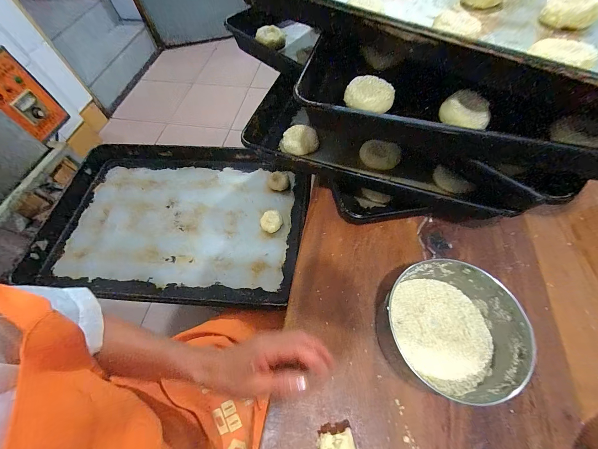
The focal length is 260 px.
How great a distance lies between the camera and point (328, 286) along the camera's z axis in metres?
0.370

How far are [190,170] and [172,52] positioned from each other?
1826 mm

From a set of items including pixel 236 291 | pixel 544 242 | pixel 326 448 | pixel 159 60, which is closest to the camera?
pixel 326 448

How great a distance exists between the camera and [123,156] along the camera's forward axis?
73.5cm

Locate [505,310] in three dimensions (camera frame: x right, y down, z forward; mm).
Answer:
(232, 97, 289)

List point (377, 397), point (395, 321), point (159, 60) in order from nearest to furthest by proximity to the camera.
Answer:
point (377, 397)
point (395, 321)
point (159, 60)

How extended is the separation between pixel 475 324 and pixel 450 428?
0.119 meters

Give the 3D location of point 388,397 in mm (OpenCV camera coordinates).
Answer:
(105, 203, 303)

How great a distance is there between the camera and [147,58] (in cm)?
190.3

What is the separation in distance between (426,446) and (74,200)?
894 millimetres

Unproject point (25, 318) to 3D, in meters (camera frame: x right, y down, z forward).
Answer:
(-0.215, 0.074, 0.203)

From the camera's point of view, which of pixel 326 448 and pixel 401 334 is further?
pixel 401 334

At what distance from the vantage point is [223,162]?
2.320ft

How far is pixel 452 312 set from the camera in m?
0.334

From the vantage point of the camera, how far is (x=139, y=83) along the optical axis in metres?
1.929

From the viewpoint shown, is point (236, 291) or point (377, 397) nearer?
point (377, 397)

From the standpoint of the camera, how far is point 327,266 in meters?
0.384

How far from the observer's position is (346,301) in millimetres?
358

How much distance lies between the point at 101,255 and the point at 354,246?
580 millimetres

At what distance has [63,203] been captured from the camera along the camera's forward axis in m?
0.671

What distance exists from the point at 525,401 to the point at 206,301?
48.6 cm

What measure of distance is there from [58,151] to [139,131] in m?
0.921
